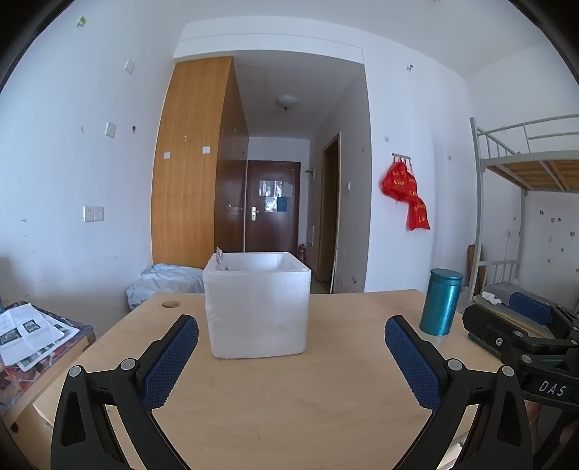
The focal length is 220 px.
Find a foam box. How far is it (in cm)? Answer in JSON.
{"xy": [258, 306], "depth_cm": 33.8}
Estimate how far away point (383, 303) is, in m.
0.613
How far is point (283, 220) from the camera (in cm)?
417.7
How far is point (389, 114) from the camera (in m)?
1.561
